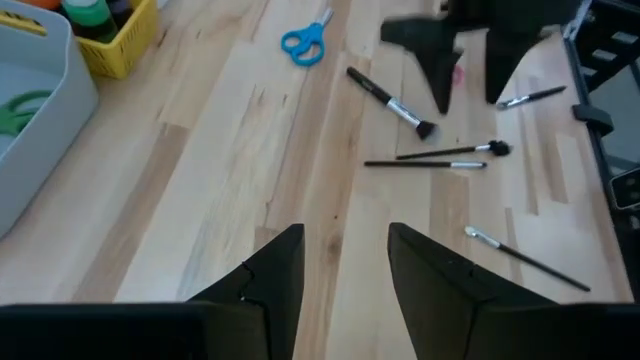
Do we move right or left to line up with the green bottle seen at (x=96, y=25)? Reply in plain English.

Horizontally, the green bottle seen at (x=96, y=25) is offset from the gripper to the left.

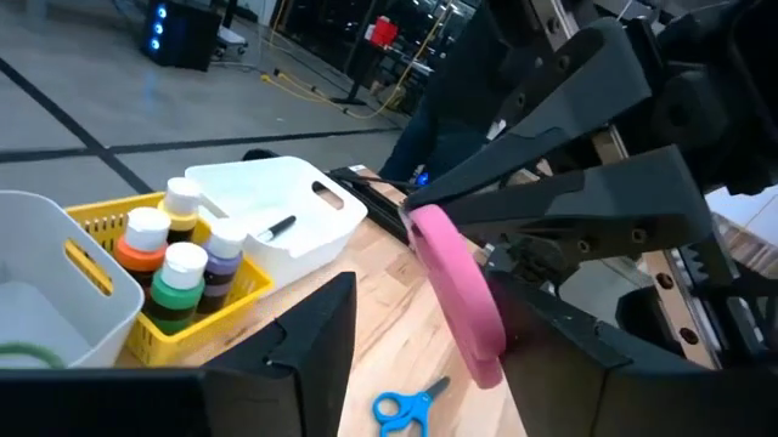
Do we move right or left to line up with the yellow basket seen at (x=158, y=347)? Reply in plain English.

Horizontally, the yellow basket seen at (x=158, y=347) is offset from the gripper to the left.

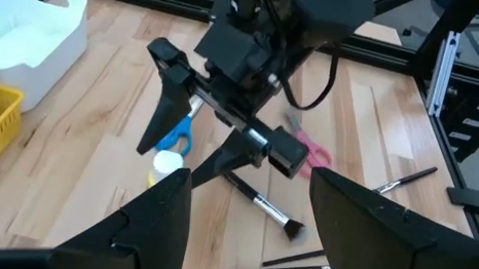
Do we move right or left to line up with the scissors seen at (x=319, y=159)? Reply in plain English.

Horizontally, the scissors seen at (x=319, y=159) is offset from the gripper to the right.

